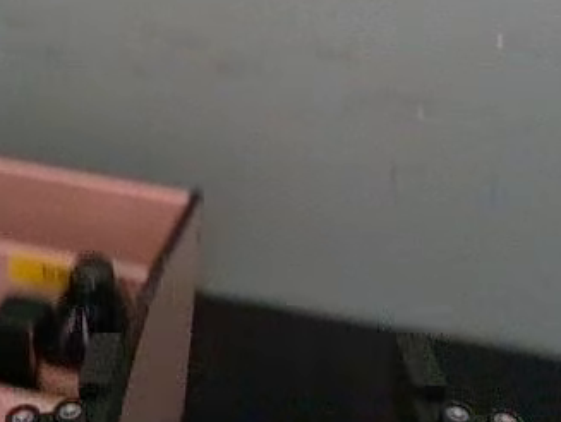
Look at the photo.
- Tell which is farther away: the surface at (376, 79) or the surface at (162, 301).
= surface at (376, 79)
- please estimate depth for the surface at (333, 213)
In inches, please. Digits only.
= 18.0
- Is the surface at (405, 318) more than 30 in from where the picture was taken?
= No
